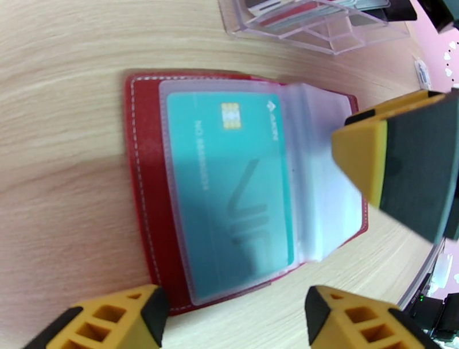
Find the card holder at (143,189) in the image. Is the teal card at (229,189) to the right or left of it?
Right
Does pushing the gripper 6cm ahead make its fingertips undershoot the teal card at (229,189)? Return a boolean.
False
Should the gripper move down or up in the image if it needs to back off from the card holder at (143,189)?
Down
